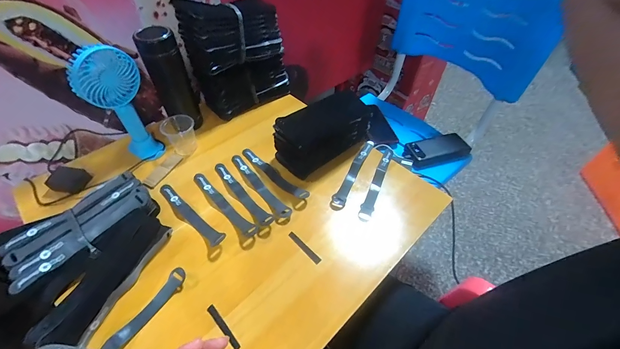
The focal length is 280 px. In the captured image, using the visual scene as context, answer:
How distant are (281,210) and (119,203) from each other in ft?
0.898

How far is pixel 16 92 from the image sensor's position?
20.80 inches

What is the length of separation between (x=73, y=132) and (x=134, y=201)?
0.297 metres

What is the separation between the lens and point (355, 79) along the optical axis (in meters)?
1.420

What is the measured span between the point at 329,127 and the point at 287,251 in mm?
271

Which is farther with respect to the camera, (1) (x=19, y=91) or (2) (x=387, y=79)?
(2) (x=387, y=79)

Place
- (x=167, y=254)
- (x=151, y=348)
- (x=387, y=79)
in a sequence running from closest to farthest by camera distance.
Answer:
(x=151, y=348) → (x=167, y=254) → (x=387, y=79)

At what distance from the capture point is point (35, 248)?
429mm

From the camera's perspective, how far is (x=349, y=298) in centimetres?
43.3

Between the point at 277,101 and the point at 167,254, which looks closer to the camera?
the point at 167,254

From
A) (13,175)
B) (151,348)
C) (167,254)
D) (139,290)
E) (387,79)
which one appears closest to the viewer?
(151,348)

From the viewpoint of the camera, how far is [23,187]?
579 mm

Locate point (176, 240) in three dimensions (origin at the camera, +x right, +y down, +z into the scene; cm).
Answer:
(-22.6, 11.1, 48.2)

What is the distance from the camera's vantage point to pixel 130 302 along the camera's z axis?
40.9 centimetres

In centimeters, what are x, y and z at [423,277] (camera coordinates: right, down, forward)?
(40.9, 37.0, 102.2)

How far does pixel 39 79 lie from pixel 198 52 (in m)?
0.295

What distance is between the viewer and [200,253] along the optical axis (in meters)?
0.464

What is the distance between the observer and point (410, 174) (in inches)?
24.41

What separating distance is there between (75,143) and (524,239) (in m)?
1.675

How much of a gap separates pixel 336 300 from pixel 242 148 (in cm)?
37.1

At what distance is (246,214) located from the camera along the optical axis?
0.509 m

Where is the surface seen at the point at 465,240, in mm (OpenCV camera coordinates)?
(640, 272, 1174)
